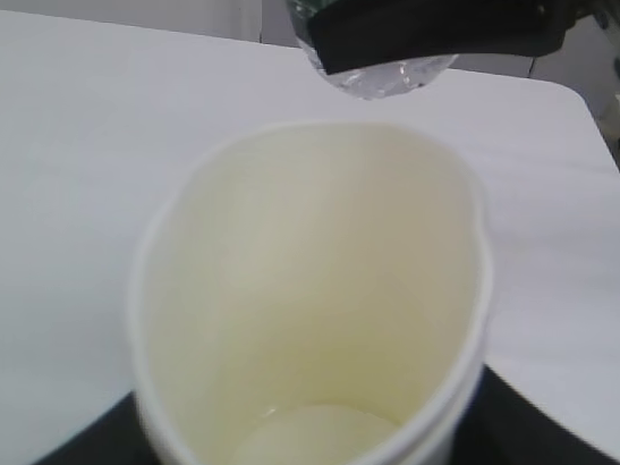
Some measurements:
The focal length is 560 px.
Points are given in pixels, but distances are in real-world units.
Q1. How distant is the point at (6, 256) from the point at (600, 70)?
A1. 1.655 m

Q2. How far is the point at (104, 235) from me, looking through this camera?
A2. 0.278 m

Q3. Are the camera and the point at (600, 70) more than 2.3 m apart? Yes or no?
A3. No

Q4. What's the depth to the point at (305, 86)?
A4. 0.425 m

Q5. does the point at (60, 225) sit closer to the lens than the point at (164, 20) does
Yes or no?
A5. Yes

